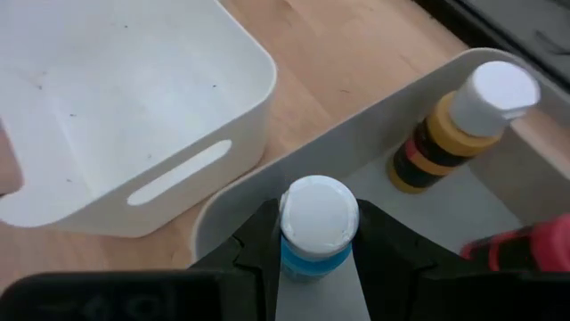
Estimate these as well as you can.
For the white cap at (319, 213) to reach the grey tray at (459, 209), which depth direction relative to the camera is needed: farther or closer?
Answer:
farther
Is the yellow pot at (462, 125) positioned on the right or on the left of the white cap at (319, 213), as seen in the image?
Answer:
right
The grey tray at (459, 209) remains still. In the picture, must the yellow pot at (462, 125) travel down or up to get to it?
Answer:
down
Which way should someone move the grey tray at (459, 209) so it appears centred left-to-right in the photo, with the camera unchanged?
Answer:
left
